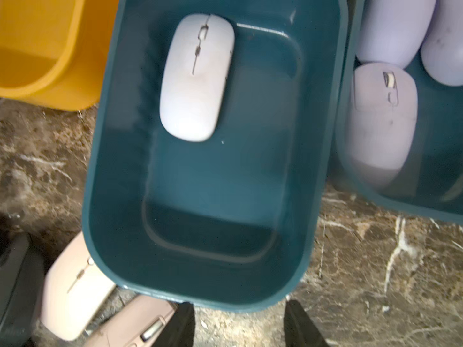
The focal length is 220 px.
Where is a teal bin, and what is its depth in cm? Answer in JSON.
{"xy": [200, 216], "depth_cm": 21.4}
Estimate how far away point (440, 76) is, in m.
0.202
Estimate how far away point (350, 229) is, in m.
0.212
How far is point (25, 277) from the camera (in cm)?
18.7
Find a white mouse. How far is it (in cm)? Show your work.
Location: (198, 60)
Opposite edges: (164, 69), (225, 83)
Size in pixels = √((225 - 164)² + (83 - 69)²) = 63 px
True size ≈ 5.5 cm
Depth = focal length · true size / size in pixels = 220 · 5.5 / 63 = 19.2 cm
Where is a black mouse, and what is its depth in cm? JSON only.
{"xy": [11, 305], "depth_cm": 18.0}
